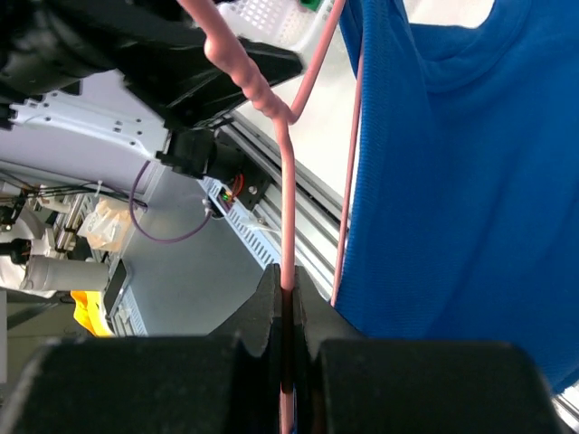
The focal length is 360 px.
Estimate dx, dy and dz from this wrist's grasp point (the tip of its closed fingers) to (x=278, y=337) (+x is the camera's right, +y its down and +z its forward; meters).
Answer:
(-0.001, 0.004, -0.078)

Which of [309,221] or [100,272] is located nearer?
[309,221]

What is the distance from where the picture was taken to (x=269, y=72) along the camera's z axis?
19.4 cm

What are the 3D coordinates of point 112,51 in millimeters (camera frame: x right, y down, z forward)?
(-90, -85, 175)

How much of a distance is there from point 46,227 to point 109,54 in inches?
58.43

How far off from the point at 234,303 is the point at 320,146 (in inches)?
11.41

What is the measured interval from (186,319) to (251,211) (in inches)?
10.09

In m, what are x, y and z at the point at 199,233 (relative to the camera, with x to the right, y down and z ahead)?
(-0.184, 0.025, 0.697)

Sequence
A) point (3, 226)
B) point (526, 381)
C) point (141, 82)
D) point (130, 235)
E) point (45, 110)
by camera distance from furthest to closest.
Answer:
1. point (3, 226)
2. point (130, 235)
3. point (45, 110)
4. point (141, 82)
5. point (526, 381)

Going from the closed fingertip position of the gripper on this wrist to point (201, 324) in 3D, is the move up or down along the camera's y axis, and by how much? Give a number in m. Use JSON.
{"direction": "down", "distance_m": 0.168}

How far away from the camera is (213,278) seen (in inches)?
25.14

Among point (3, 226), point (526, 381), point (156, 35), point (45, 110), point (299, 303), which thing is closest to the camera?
point (526, 381)

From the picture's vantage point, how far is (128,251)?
0.906m

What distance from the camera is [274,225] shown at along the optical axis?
55.3cm

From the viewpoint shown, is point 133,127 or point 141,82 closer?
point 141,82

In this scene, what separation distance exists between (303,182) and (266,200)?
0.080 metres

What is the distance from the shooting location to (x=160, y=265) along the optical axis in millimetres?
780

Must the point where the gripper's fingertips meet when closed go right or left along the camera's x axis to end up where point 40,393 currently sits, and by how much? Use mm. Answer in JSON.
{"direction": "left", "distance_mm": 20}

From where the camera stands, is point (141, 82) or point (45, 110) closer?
point (141, 82)

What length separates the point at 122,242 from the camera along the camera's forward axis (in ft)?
3.068

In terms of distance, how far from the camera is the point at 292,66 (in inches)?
7.62

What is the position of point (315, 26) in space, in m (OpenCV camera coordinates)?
(0.026, -0.232, 0.420)

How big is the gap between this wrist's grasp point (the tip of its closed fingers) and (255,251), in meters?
0.430

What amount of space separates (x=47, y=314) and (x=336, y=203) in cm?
340.1

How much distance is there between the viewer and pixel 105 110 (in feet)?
1.629

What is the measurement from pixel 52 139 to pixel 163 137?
1.182ft

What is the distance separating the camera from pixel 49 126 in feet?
1.558
